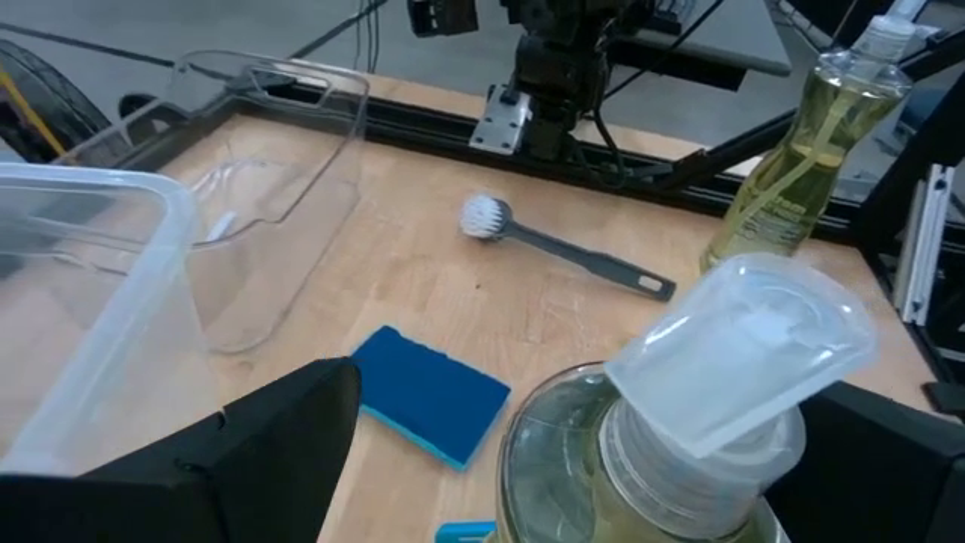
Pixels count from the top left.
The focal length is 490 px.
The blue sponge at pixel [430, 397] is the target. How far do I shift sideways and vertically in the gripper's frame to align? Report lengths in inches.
Left 1.8 in and down 4.9 in
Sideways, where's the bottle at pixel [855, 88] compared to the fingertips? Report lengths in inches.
Right 9.5 in
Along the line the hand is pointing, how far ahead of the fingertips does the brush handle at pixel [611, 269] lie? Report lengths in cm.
30.9 cm
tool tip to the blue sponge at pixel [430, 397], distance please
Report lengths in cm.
21.8 cm
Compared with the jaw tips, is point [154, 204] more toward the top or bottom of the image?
Top
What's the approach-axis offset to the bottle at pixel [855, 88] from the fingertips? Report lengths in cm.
25.9 cm
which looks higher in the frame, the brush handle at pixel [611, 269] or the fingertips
The brush handle at pixel [611, 269]
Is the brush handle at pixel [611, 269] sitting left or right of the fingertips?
Right
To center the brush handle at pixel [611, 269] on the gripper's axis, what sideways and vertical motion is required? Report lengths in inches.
Right 3.9 in and down 3.3 in
